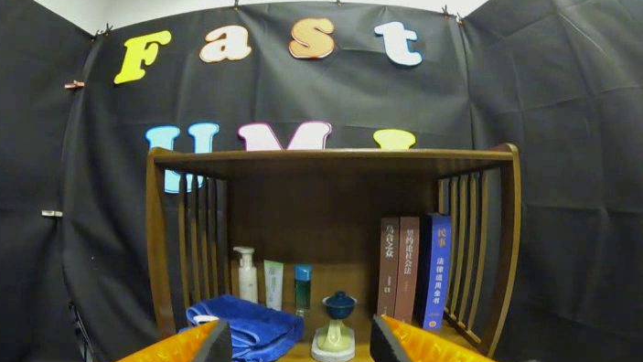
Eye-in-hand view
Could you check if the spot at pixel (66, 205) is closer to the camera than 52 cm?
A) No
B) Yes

A

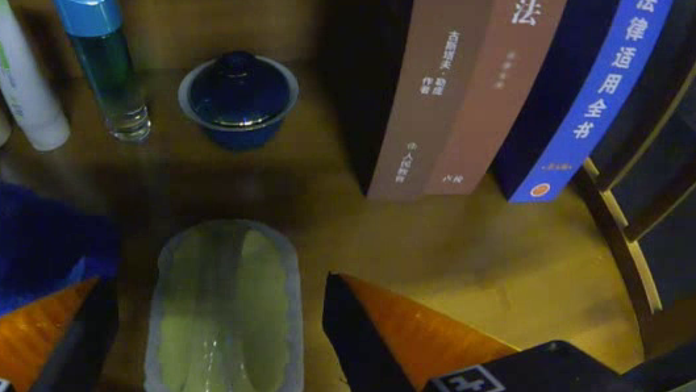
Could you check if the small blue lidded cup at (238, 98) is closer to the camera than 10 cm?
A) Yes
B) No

B

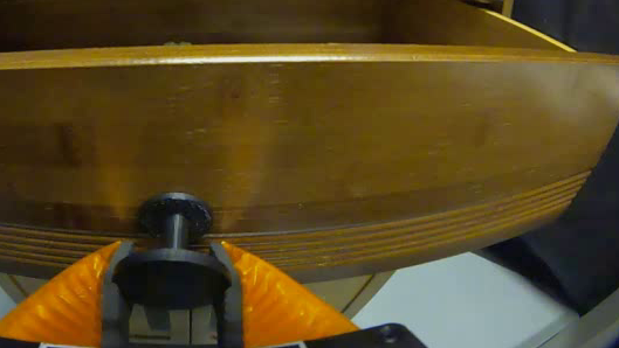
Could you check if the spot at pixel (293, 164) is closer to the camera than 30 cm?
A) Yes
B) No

A

